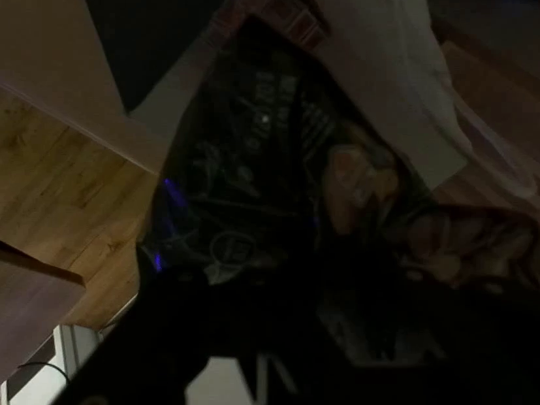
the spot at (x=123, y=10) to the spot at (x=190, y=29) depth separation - 46 millimetres
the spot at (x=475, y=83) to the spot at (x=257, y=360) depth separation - 944 millimetres
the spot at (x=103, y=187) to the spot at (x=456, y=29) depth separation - 410 millimetres
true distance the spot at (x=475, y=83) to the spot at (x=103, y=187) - 1089 millimetres
